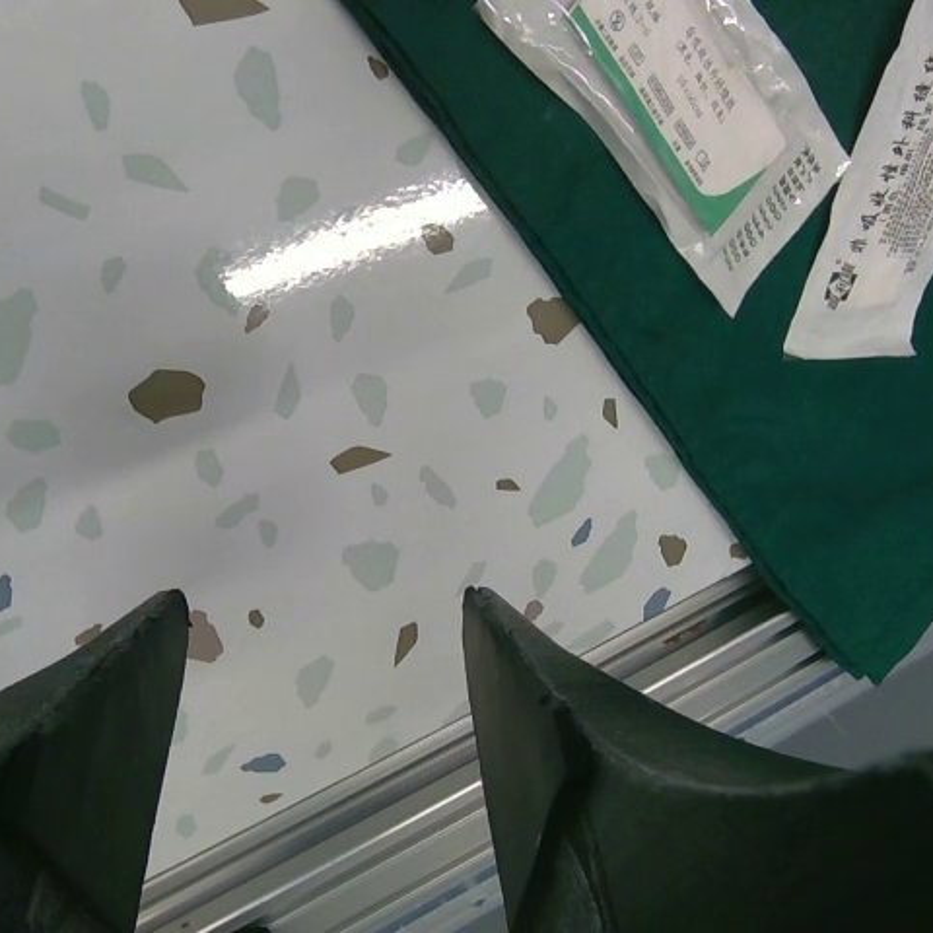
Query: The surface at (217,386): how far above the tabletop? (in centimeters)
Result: 0.0
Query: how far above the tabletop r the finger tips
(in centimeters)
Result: 7.4
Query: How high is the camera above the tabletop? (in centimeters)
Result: 18.9
